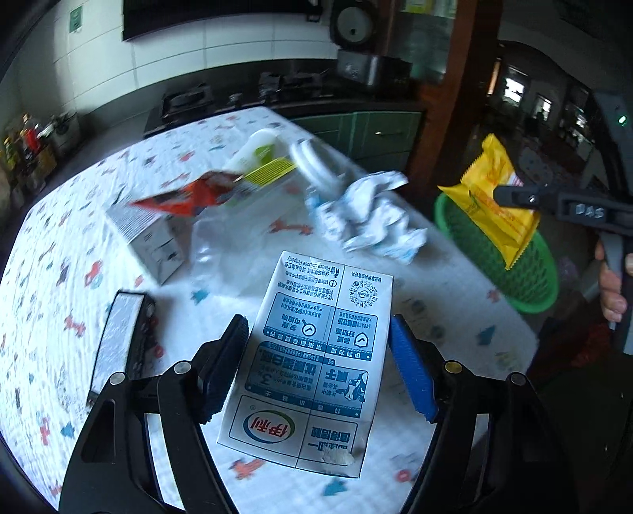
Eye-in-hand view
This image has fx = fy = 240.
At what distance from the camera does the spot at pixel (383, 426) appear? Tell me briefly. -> Close to 141 mm.
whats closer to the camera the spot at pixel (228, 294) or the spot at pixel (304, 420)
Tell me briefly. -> Going with the spot at pixel (304, 420).
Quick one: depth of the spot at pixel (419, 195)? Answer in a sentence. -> It's about 1193 mm away.
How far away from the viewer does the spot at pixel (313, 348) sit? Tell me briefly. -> Estimated at 101 mm.
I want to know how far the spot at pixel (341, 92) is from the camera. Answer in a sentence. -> I'd say 821 mm.
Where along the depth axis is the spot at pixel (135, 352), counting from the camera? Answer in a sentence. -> It's roughly 145 mm from the lens.
